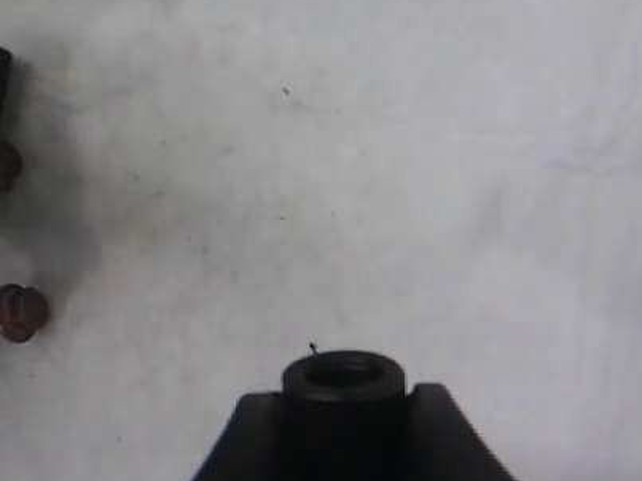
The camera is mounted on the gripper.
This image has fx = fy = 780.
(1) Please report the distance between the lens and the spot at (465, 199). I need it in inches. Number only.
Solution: 9.9
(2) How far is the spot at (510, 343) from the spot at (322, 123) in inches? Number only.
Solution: 3.7
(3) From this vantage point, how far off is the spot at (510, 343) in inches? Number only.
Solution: 9.8
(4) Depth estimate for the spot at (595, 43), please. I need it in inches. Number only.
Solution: 9.7
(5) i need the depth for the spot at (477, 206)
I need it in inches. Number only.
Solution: 9.9
